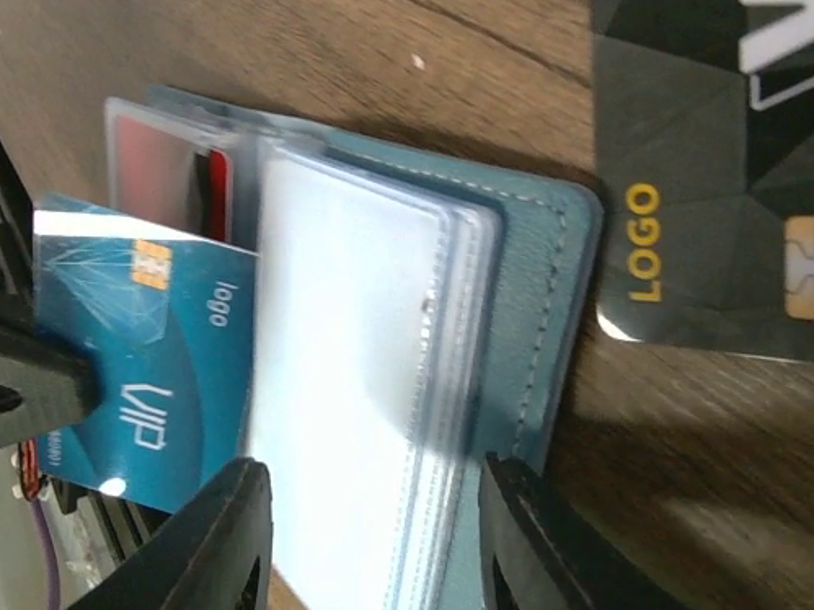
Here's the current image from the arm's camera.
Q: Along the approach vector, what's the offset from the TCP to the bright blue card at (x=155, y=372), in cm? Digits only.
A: 5.2
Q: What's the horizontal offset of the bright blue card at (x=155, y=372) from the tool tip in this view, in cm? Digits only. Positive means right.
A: -5.1
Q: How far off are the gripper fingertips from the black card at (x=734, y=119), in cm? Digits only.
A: 6.9
